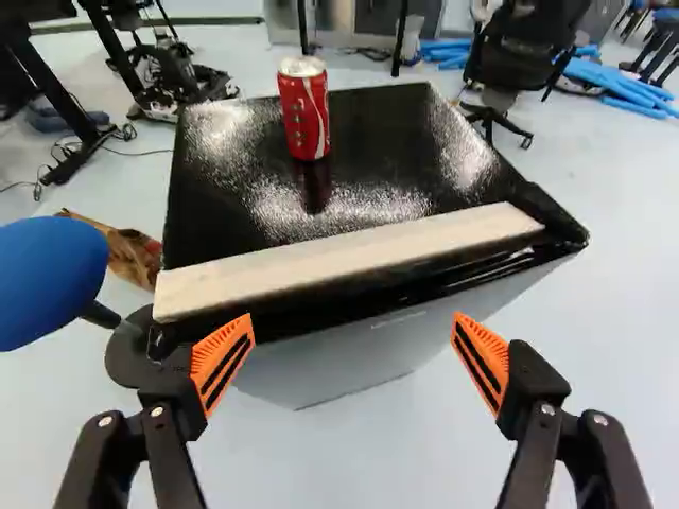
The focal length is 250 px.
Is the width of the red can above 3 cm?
Yes.
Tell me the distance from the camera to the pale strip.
24.1 cm.
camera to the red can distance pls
27.4 cm.
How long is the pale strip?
42.8 cm.
